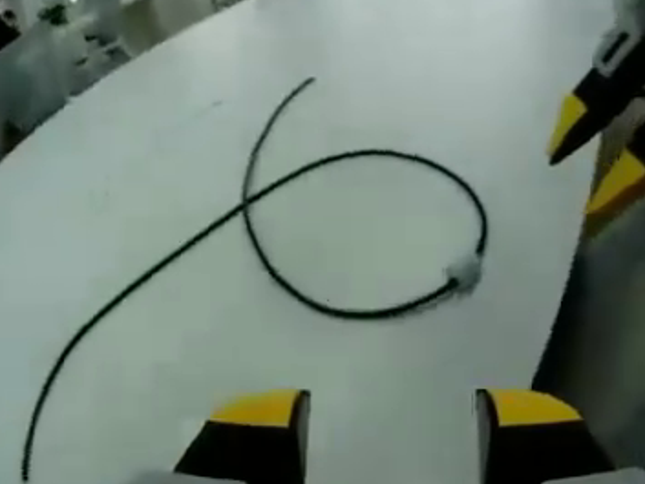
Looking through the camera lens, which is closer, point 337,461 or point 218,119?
point 337,461

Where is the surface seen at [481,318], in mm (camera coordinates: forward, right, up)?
(284, 124, -63)

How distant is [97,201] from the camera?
1.671 feet

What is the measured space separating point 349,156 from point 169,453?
1.201ft

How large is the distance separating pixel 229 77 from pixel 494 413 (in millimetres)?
742

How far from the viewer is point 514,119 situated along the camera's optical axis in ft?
1.458

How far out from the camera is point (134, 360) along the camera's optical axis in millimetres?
324

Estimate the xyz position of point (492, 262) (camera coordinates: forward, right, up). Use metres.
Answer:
(0.315, 0.148, -0.019)

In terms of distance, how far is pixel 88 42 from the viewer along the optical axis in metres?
2.177

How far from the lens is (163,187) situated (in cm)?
49.1

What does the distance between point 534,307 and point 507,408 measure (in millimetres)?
224

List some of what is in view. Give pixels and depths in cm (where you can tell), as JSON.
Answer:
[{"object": "gland", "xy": [463, 271], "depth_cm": 29.6}, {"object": "cable", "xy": [351, 167]}]

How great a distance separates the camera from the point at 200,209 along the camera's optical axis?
17.41 inches

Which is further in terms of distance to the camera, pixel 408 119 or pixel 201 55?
pixel 201 55

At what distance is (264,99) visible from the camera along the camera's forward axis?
0.596m

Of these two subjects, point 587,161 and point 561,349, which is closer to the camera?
point 561,349

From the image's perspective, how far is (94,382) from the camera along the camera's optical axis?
315 mm

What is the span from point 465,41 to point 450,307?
58.2cm
